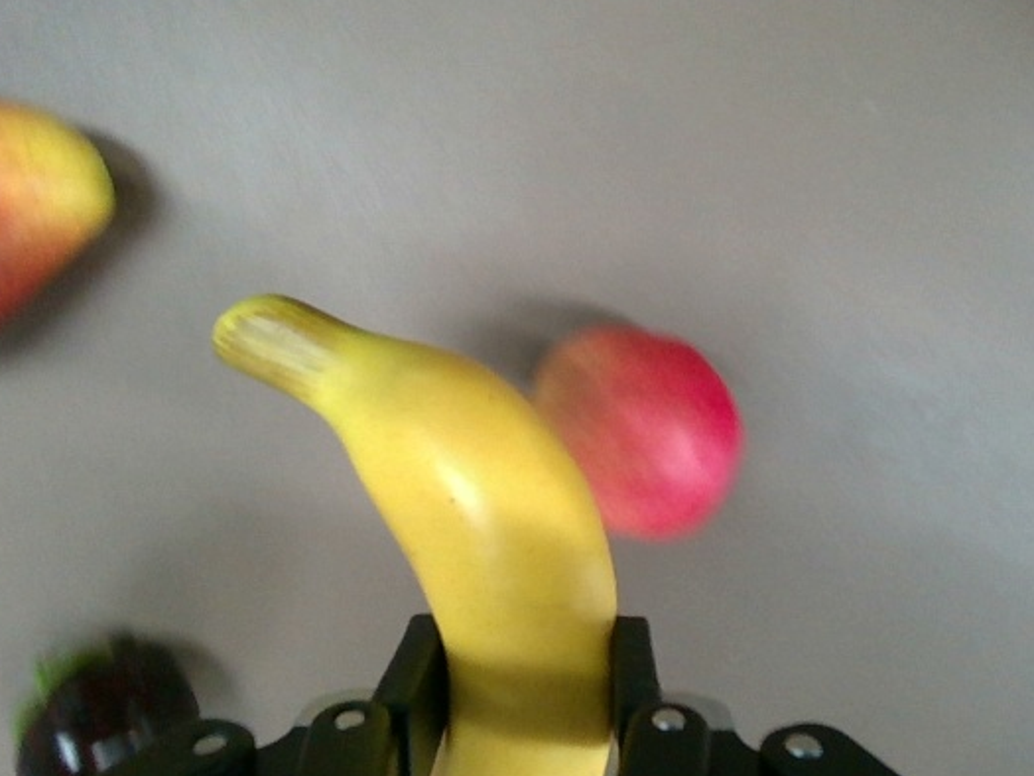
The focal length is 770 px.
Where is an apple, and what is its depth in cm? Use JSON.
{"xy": [645, 416], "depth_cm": 24.6}
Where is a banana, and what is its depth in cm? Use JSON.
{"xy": [483, 501], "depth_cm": 14.0}
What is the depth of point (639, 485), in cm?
24.9
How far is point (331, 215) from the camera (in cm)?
29.1
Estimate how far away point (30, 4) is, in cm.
26.9
